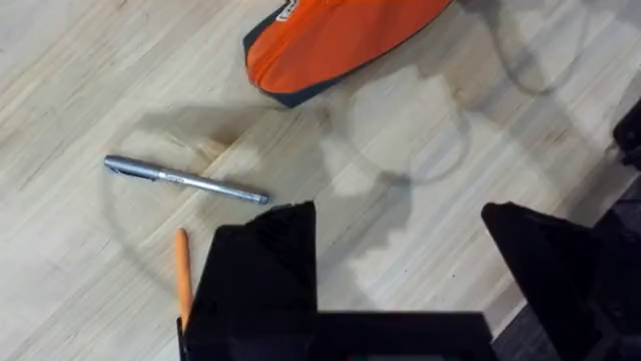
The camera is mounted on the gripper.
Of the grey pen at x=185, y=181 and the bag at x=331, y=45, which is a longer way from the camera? grey pen
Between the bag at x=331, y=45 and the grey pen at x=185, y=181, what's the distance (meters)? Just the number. 0.170
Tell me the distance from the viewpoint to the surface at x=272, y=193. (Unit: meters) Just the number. 0.349
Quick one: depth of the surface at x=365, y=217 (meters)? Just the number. 0.371
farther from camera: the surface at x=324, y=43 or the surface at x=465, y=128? surface at x=465, y=128
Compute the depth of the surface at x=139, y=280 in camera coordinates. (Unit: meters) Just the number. 0.329
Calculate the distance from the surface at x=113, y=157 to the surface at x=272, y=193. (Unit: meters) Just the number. 0.140
